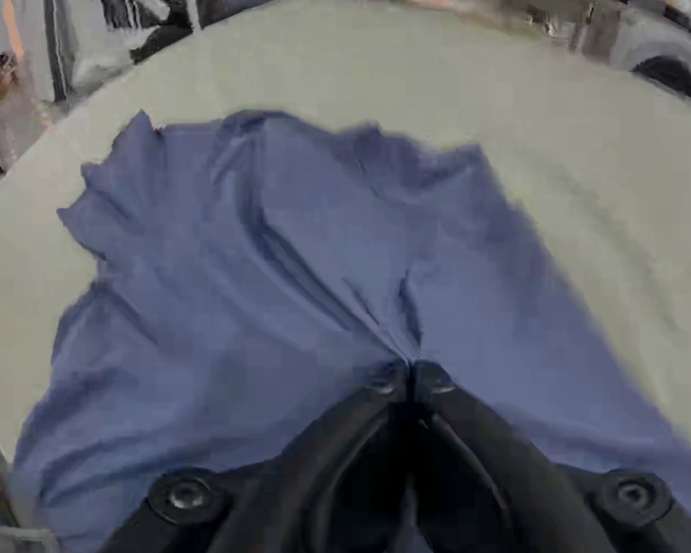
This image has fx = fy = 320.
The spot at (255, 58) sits 48.4 cm from the camera.
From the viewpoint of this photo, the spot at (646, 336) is 19.2 cm away.
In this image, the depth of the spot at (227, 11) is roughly 87.7 cm.
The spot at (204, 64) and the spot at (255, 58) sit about 10.9 cm from each other.
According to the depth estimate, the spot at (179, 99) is 41.3 cm from the camera.
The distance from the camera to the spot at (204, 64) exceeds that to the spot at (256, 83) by 7.3 cm.
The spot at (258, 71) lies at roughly 44.6 cm from the camera.
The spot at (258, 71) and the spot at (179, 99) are 14.1 cm apart.
